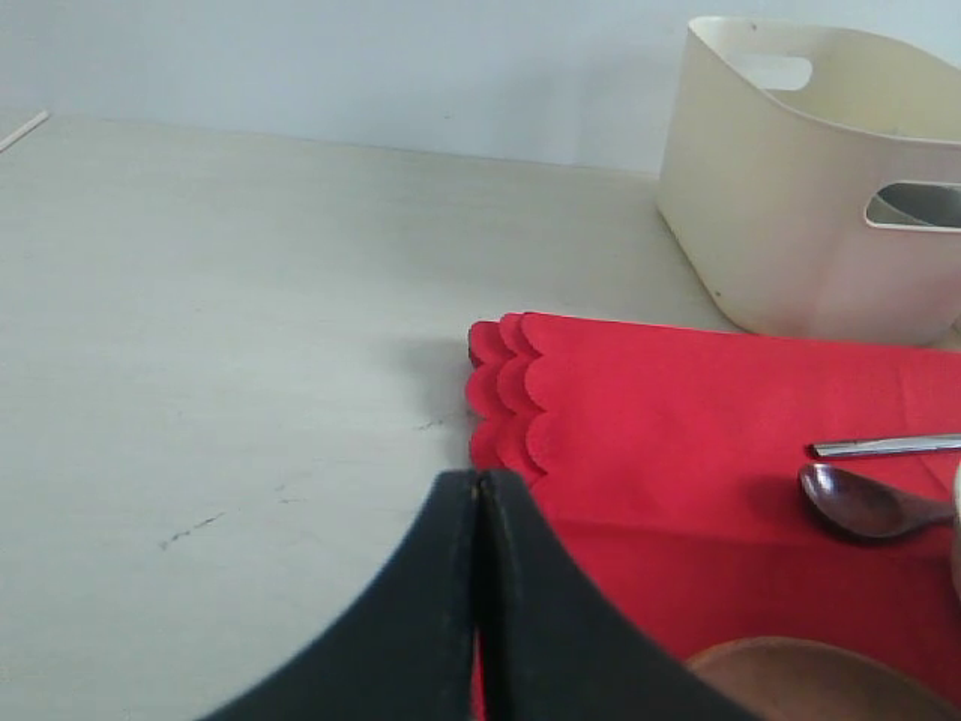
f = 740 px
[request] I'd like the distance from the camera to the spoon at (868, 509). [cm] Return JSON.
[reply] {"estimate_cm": 34.7}
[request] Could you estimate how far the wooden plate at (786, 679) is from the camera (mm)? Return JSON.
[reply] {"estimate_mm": 277}
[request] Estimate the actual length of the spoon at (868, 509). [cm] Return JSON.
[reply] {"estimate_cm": 6.0}
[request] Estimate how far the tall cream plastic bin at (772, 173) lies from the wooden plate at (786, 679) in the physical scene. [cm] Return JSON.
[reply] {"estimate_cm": 27.0}
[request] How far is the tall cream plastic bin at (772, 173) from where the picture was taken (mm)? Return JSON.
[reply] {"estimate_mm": 425}
